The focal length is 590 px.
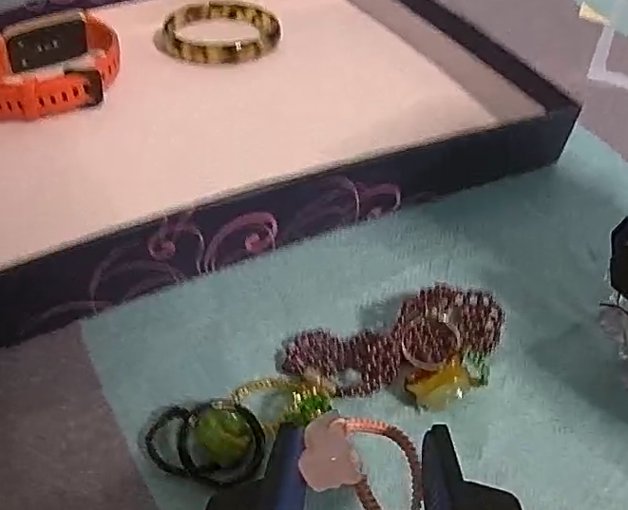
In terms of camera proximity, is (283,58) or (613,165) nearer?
(613,165)

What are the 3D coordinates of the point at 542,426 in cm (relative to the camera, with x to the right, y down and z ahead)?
(6.6, 5.0, 15.6)

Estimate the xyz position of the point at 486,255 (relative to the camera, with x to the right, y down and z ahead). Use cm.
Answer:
(6.2, 0.0, 20.2)

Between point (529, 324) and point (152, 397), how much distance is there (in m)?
0.120

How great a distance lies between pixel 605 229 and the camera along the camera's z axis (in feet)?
0.725

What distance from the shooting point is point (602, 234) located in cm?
21.9

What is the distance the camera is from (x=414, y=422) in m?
0.154

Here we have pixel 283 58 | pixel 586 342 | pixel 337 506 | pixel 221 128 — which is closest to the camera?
pixel 337 506

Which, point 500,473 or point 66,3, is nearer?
point 500,473

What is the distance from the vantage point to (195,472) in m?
0.135

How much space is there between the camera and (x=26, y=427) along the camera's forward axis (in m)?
0.140

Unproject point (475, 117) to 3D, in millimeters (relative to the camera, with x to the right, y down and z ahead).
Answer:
(76, -67, 266)

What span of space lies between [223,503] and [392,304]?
10.3 centimetres

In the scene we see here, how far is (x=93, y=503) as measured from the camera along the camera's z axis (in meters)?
0.129

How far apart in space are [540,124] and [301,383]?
0.470 feet

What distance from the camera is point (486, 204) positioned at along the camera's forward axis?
8.72 inches

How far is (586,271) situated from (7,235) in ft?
0.690

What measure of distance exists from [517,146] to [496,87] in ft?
0.203

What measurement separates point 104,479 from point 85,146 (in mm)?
136

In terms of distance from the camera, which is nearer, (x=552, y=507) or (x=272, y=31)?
(x=552, y=507)

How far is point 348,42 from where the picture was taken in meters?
0.304

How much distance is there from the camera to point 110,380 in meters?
0.154

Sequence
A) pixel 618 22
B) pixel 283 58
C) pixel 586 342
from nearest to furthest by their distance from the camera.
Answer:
pixel 586 342 < pixel 283 58 < pixel 618 22
